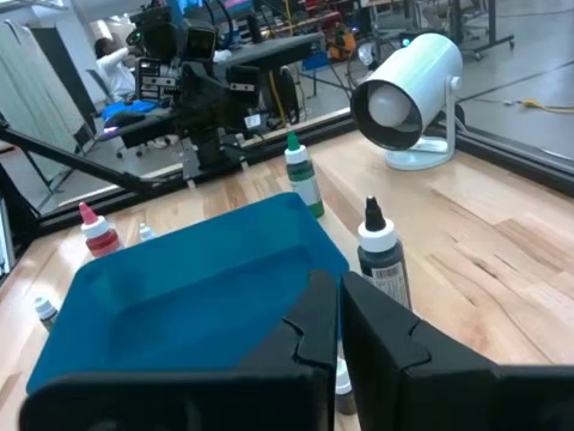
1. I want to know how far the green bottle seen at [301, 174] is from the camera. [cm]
Depth: 49.2 cm.
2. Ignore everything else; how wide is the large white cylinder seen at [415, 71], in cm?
I'd estimate 9.7 cm.
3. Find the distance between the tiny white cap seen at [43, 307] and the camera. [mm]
Roughly 428 mm.
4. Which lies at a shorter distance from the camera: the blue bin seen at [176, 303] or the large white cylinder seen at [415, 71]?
The blue bin is closest.
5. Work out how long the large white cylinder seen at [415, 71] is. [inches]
About 7.2 in, I think.
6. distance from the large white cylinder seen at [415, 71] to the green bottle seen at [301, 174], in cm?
About 20.3 cm, straight-line.
